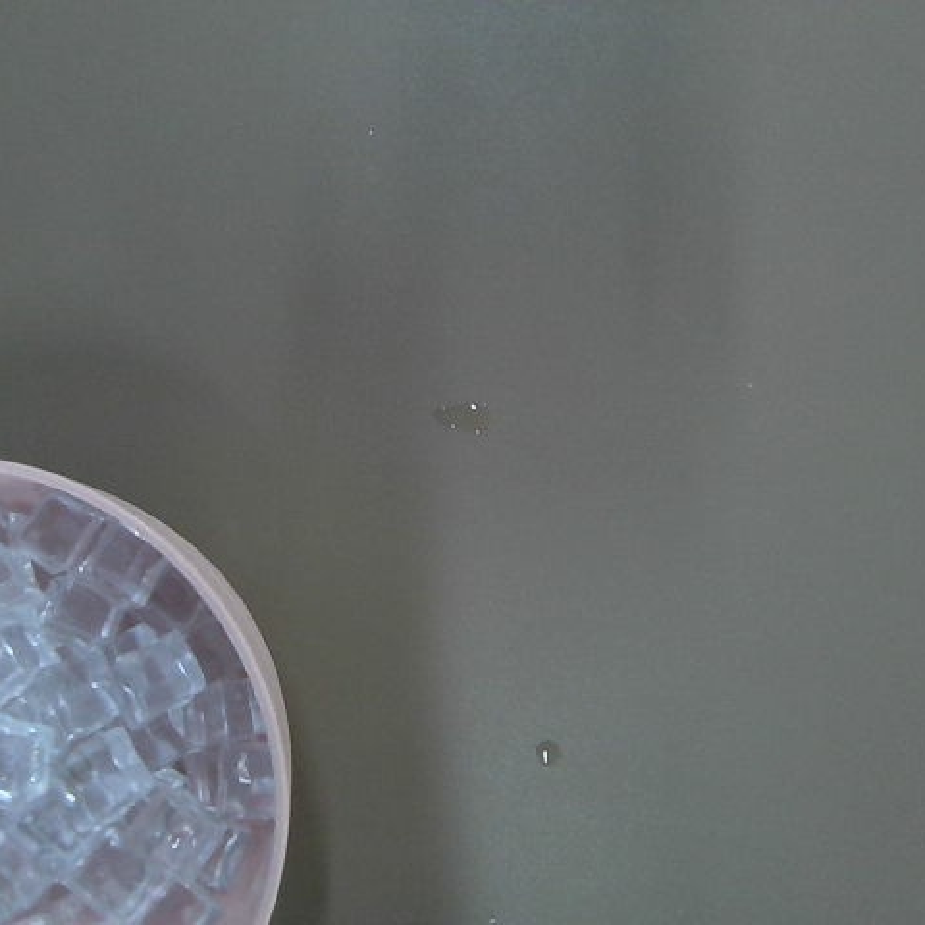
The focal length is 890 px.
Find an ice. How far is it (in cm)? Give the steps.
Location: (158, 675)
Endpoints: (124, 692), (194, 659)
Size in the image = √((194 − 124)² + (692 − 659)²) = 77 px
Real size ≈ 2.5 cm
Depth = focal length × real size ÷ size in the image = 890 × 2.5 ÷ 77 = 28.9 cm
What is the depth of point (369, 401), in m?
0.350
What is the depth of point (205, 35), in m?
0.352
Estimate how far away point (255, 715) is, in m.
0.302
